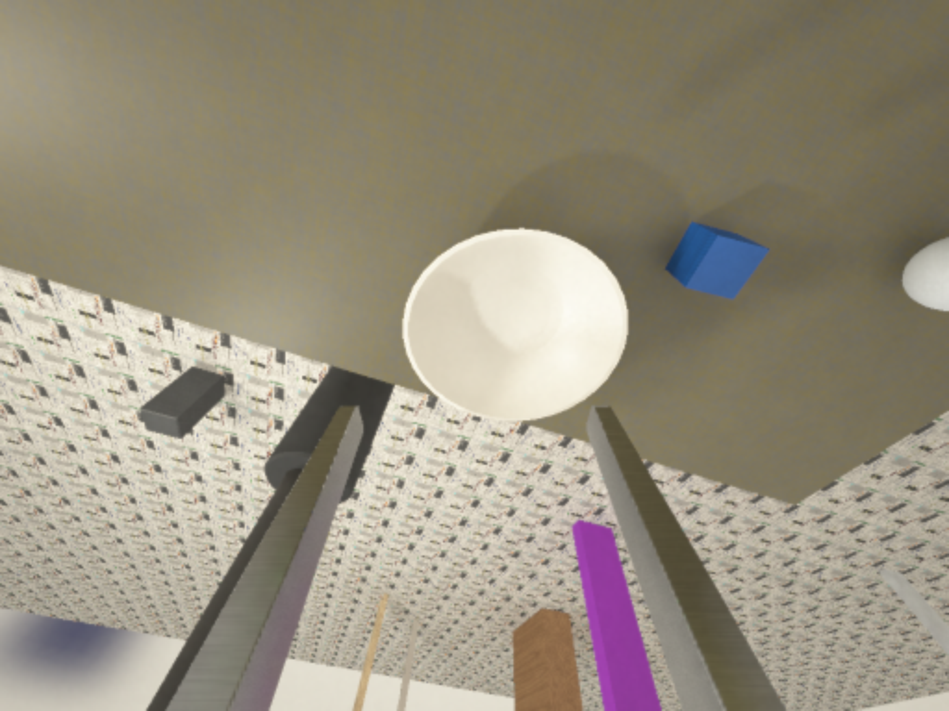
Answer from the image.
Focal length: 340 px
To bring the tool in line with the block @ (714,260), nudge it right.
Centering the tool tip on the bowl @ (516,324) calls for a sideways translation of 3.0 centimetres right.
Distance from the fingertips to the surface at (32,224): 33.2 centimetres.
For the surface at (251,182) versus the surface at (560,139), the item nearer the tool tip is the surface at (560,139).
